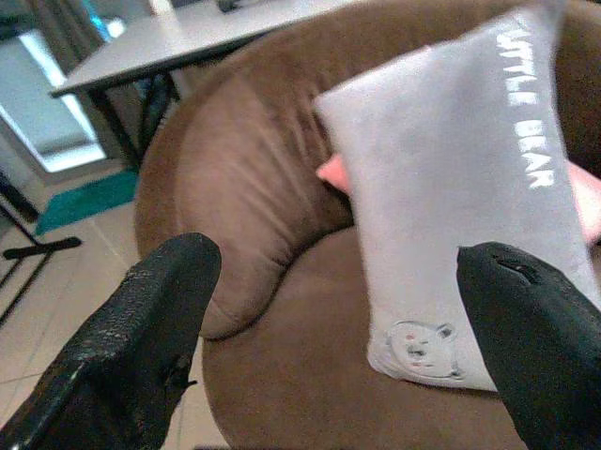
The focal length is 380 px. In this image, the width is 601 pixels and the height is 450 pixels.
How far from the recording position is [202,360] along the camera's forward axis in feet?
2.133

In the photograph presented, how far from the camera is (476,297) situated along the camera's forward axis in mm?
92

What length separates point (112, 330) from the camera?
60 millimetres

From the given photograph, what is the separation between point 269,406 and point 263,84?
0.512 meters

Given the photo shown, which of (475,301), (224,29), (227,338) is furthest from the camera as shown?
(224,29)

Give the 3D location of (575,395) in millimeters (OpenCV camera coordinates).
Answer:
(44, 28, 62)

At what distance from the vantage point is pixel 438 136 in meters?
0.396

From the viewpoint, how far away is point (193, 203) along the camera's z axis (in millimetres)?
557

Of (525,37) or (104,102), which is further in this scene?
(104,102)

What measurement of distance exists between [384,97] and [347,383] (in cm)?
36.5

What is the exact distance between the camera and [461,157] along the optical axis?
0.388 meters

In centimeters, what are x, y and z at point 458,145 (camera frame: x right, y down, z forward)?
(15.6, -8.1, 38.8)

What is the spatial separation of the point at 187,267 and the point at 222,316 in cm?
53.3

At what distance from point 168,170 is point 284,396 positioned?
367mm

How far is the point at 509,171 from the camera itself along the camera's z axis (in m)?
0.371

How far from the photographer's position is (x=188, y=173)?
569 millimetres

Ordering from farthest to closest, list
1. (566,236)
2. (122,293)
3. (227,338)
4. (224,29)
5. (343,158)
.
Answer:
(224,29) > (227,338) > (343,158) > (566,236) > (122,293)

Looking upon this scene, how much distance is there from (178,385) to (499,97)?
1.308 feet

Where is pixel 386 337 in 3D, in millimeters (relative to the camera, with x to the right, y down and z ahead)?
(97, 135, 460)

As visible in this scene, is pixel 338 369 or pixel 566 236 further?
pixel 338 369

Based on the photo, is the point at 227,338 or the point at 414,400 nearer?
the point at 414,400

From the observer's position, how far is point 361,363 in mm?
521

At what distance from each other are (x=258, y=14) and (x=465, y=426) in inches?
35.16
